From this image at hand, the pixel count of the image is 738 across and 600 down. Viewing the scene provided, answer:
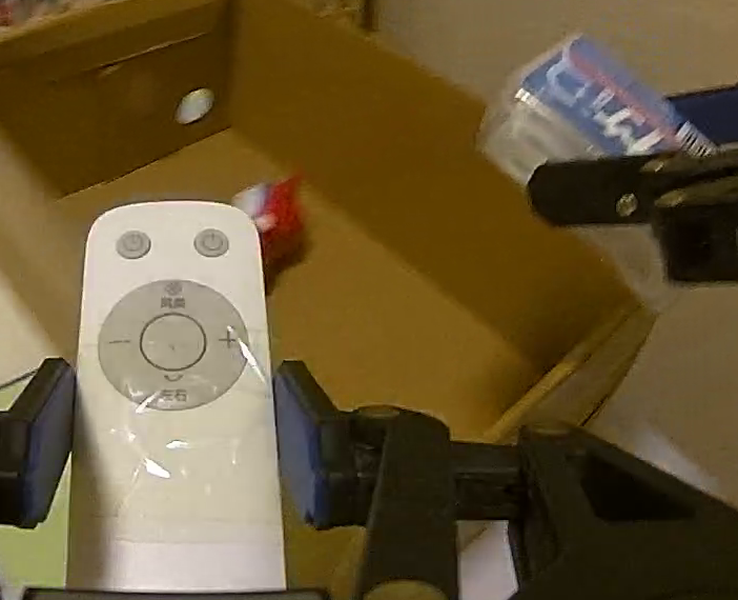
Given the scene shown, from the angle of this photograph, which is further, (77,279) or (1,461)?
(77,279)

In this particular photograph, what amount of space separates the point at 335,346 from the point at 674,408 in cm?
68.6

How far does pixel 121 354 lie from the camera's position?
0.151 metres

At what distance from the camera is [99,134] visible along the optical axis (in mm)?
464

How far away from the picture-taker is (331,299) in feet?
1.496

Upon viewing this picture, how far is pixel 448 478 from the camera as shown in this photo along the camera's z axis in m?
0.090

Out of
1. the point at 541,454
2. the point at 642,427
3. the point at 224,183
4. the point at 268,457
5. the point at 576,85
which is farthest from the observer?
the point at 224,183

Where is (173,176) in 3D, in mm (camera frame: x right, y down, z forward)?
(-130, -83, 509)

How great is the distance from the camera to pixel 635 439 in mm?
415

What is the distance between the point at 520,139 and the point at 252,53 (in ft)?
1.054

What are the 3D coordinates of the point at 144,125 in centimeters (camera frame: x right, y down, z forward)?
(-14.6, -11.4, 48.9)

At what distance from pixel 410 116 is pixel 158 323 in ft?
0.975

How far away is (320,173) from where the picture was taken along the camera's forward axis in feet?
1.665

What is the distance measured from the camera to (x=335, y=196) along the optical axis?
1.662ft

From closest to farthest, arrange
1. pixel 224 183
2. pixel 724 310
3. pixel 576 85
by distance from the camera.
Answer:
1. pixel 576 85
2. pixel 224 183
3. pixel 724 310

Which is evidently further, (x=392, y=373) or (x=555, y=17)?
(x=555, y=17)

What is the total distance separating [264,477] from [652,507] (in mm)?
79

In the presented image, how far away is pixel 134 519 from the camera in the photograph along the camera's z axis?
136 millimetres

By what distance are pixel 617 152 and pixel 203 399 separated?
5.38 inches

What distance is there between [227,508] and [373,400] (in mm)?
270

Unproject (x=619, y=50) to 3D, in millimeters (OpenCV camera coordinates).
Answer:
(296, -268, 832)

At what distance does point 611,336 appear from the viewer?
29.2 centimetres

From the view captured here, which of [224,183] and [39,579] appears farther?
[224,183]
